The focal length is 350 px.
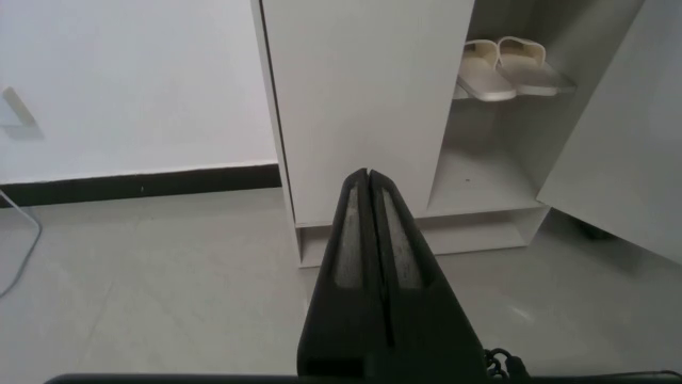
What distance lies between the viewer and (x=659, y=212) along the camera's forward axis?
1.896 feet

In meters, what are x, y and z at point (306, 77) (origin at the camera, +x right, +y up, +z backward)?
(-0.043, 0.155, -0.457)

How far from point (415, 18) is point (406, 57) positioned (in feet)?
0.157

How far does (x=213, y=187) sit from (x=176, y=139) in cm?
15.9

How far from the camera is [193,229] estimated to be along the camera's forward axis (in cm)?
85.8

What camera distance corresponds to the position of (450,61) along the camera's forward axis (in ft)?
1.547

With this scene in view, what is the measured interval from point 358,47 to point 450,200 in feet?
1.316

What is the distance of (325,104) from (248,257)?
1.488 feet

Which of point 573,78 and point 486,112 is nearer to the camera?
point 573,78

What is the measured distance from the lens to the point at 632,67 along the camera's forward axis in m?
0.498

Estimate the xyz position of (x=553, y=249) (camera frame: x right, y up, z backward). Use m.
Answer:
(0.508, -0.124, -0.822)

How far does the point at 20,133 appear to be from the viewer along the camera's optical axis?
78.7 centimetres

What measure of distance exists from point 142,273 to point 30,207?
0.431 metres

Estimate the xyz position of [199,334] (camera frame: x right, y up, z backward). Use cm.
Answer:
(-27.2, -26.9, -68.0)

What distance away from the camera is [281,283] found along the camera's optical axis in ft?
2.477

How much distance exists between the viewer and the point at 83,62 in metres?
0.698

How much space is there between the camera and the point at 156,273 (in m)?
0.774

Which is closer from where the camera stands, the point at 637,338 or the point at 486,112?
the point at 637,338

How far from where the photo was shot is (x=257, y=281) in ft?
2.492

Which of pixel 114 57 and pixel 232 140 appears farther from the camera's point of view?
pixel 232 140

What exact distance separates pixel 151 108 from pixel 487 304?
33.06 inches
